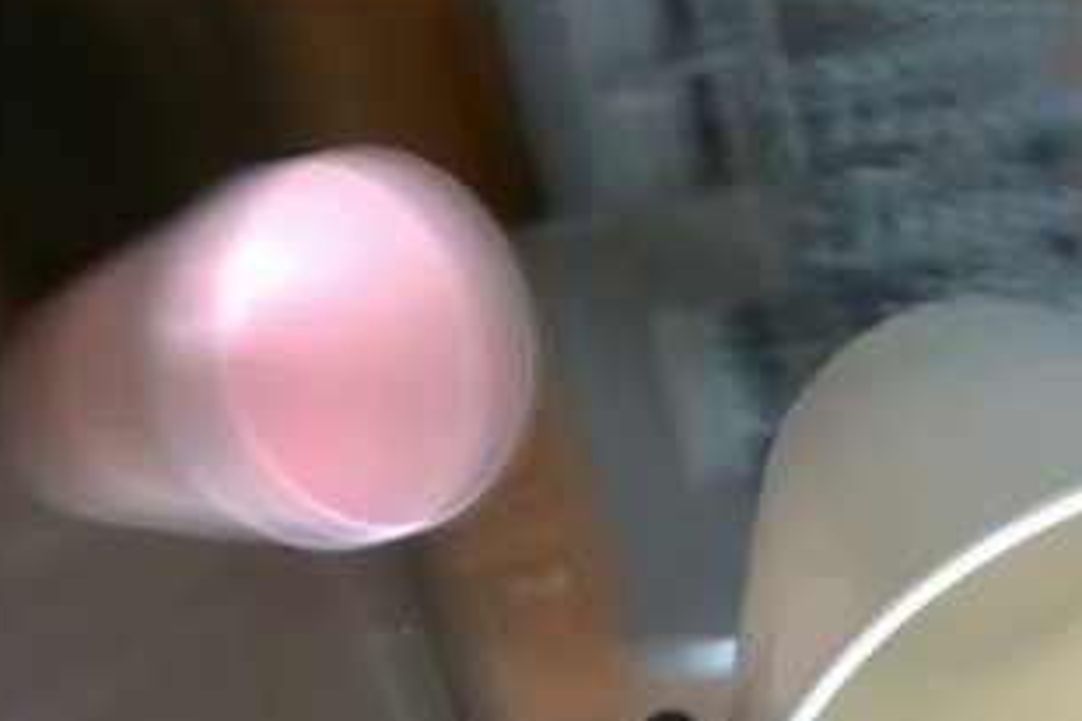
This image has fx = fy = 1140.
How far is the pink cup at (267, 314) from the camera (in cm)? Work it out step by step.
Physical size ≈ 6.7 cm
Opposite edges: (267, 169), (267, 533)
Apparent size = 533 - 169 = 364 px
Depth = focal length * physical size / apparent size = 1140 * 6.7 / 364 = 21.0 cm
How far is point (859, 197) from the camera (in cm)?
56.3
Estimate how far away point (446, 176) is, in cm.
36.7
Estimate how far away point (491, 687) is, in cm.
35.6
